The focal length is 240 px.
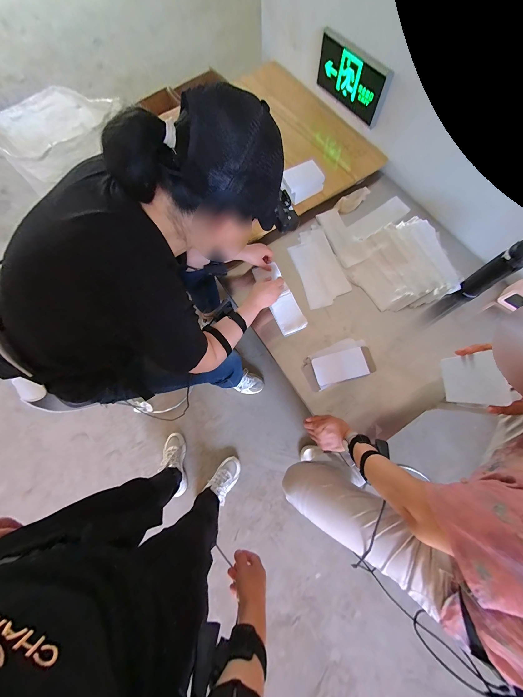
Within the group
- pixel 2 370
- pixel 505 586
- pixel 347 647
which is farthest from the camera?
pixel 347 647

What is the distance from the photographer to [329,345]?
78.5cm

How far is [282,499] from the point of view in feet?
3.694

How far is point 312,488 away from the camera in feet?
2.166

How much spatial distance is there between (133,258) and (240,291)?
1.673 ft

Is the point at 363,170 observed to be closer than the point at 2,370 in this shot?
No

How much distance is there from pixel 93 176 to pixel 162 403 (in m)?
1.007

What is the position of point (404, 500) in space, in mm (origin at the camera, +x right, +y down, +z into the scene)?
(250, 266, 426)

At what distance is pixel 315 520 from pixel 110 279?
0.777 metres

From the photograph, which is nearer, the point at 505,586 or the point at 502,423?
the point at 505,586

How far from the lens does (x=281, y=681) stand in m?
0.899

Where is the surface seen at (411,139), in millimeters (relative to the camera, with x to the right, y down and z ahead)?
(541, -755, 878)

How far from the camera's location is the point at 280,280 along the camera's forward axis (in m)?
0.767

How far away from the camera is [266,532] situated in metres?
1.034

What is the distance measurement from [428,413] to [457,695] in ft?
3.290

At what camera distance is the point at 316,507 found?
2.132 feet

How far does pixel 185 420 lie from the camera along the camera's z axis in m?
1.150

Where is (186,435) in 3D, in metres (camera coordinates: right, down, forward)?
(-0.347, 0.404, 1.136)

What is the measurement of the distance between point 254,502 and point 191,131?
1224 mm

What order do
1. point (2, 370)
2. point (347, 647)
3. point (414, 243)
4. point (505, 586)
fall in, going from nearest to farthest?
point (505, 586) < point (2, 370) < point (414, 243) < point (347, 647)

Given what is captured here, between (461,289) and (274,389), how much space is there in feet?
2.649

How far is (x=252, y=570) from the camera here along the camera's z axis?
0.440 m

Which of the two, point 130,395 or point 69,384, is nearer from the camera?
point 69,384
